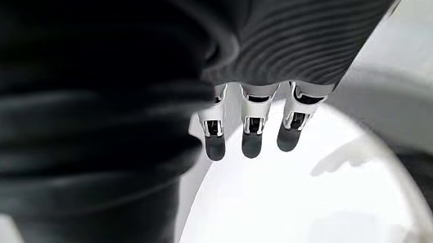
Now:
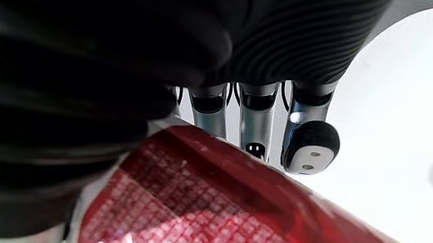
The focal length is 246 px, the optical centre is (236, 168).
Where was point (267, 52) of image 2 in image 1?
on the gripper
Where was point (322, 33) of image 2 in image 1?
on the gripper
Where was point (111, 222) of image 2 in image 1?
out of view
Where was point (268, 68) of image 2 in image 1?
on the gripper
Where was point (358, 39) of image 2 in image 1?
on the gripper
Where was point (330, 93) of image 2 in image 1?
on the gripper
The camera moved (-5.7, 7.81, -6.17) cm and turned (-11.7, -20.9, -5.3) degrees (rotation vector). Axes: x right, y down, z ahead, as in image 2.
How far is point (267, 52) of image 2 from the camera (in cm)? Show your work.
In image 1: it moves with the camera, so can't triangulate
Estimated depth ≈ 6.6 cm
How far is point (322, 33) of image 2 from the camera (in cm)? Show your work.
In image 1: it moves with the camera, so can't triangulate
Estimated depth ≈ 6.1 cm
